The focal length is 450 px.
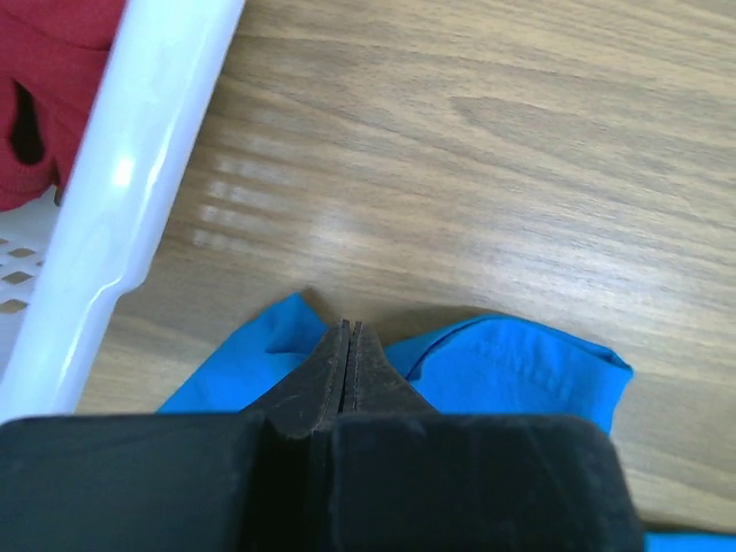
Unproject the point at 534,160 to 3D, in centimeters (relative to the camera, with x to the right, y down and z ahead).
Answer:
(6.3, -4.7, 17.2)

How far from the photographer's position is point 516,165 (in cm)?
17.3

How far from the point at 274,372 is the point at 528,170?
125 mm

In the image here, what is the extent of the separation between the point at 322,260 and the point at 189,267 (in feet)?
0.18

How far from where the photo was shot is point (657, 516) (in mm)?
190

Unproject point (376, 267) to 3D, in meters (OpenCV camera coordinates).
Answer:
(0.002, -0.006, 0.178)

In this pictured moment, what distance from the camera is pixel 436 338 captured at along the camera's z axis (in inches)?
6.93

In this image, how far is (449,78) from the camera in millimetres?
169

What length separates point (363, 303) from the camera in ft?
0.59

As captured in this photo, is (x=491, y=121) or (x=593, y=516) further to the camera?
(x=491, y=121)

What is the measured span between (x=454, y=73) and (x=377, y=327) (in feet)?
0.33

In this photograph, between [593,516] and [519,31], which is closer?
[593,516]

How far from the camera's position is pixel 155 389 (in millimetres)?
187

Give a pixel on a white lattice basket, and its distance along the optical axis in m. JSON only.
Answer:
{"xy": [127, 207], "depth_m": 0.073}

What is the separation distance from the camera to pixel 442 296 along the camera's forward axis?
18.0 centimetres

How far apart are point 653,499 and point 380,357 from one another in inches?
6.33

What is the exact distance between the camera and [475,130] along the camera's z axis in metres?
0.17
